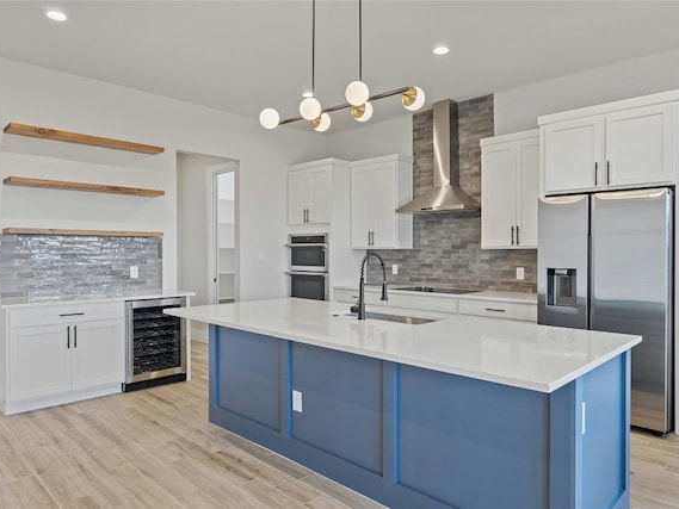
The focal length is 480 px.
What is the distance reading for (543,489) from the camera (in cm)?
177

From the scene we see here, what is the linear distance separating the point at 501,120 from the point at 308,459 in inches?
147

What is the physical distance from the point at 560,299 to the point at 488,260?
1232 millimetres

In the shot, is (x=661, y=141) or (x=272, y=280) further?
(x=272, y=280)

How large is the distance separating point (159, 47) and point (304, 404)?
9.75ft

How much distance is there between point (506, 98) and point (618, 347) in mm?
3384

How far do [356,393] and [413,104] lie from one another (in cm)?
160

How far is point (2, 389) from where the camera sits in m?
3.71

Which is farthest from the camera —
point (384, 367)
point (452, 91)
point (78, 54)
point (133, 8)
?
point (452, 91)

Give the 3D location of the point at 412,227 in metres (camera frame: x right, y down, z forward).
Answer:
(0.85, -0.32, 5.53)

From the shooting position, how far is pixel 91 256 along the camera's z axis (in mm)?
4559

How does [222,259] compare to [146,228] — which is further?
[222,259]

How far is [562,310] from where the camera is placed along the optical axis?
363 centimetres

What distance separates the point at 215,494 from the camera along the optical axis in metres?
2.48

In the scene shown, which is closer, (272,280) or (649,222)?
(649,222)

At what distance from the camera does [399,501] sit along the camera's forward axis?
2.22m

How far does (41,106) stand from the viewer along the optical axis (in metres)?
4.25

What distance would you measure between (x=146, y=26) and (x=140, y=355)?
9.11 feet

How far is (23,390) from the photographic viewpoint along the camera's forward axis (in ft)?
12.2

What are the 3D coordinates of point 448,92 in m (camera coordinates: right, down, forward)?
(1.09, -1.63, 4.76)

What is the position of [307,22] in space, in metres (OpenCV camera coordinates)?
(-0.22, -1.63, 3.33)

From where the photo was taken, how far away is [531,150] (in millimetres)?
4226

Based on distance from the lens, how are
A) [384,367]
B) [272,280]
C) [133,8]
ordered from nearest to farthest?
[384,367] < [133,8] < [272,280]
